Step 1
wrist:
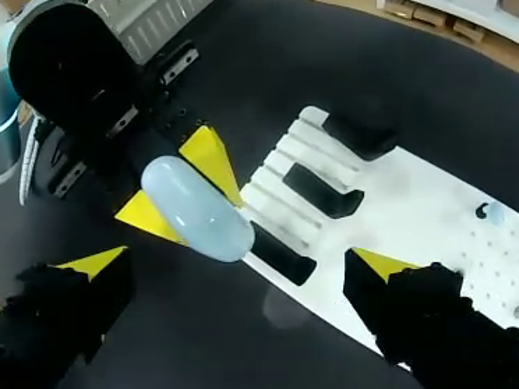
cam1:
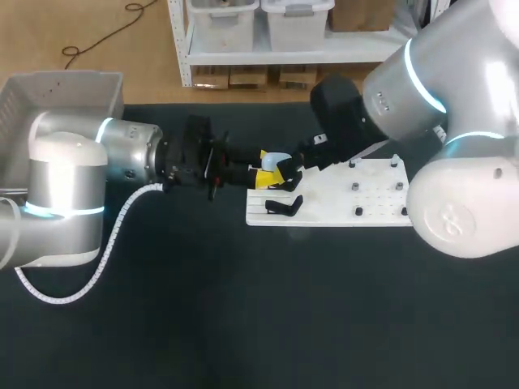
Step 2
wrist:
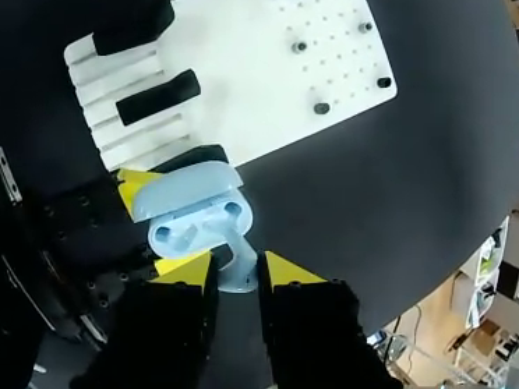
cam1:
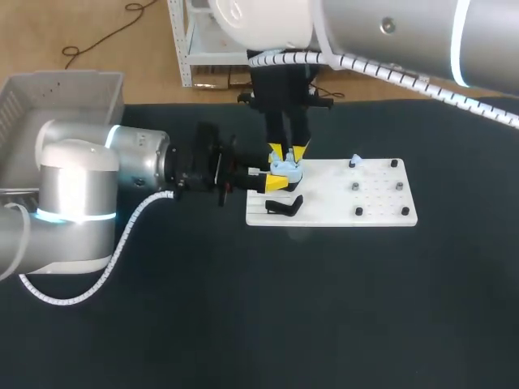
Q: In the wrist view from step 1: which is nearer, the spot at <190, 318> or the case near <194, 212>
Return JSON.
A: {"value": "case near <194, 212>"}
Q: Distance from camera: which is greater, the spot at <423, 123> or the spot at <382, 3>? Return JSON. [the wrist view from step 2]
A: {"value": "spot at <423, 123>"}
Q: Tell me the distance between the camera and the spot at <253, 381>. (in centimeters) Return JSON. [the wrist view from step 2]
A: {"value_cm": 34.8}
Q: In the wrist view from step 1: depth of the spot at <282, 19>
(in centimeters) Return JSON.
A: {"value_cm": 35.7}
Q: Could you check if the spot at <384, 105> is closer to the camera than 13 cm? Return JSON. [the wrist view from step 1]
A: {"value": false}
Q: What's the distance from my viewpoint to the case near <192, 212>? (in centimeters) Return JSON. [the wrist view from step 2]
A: {"value_cm": 12.5}
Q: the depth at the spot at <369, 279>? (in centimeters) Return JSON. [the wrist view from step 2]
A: {"value_cm": 34.8}
